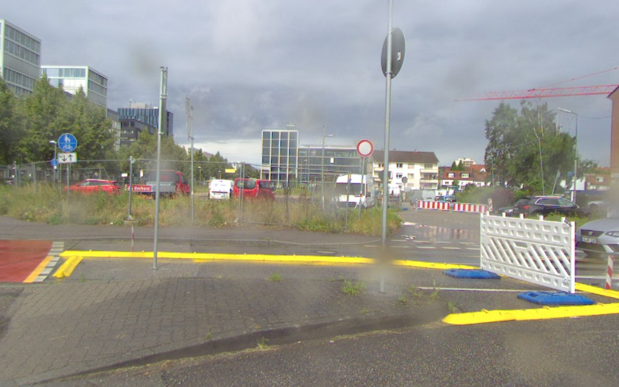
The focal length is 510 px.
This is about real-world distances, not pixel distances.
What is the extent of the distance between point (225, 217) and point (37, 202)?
6947mm

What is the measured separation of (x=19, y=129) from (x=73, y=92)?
809 inches

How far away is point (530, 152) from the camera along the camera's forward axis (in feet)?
213

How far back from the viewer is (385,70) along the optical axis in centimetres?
637

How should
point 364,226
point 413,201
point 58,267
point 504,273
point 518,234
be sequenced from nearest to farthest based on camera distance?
1. point 58,267
2. point 518,234
3. point 504,273
4. point 364,226
5. point 413,201

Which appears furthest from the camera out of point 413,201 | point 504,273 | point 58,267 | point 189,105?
point 413,201

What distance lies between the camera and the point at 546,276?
7.95m

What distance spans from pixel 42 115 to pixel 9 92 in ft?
25.3

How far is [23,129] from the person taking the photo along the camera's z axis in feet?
157

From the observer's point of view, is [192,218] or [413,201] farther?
[413,201]

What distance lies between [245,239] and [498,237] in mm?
6378

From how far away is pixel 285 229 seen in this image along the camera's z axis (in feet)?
49.7

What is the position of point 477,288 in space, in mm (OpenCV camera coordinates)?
(2823, 1552, 9074)

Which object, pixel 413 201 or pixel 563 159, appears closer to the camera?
pixel 413 201

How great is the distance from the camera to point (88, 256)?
30.3 feet

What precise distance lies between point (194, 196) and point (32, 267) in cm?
1184

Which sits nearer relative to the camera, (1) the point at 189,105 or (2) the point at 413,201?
(1) the point at 189,105

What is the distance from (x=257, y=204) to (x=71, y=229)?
5797 mm

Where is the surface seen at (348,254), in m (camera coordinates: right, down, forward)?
(0.77, 1.19, 10.48)

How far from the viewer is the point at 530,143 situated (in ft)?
209

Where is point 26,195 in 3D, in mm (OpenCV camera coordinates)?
(-10339, 70, 17675)

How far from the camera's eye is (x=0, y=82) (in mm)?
47618

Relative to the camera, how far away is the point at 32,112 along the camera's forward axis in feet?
175
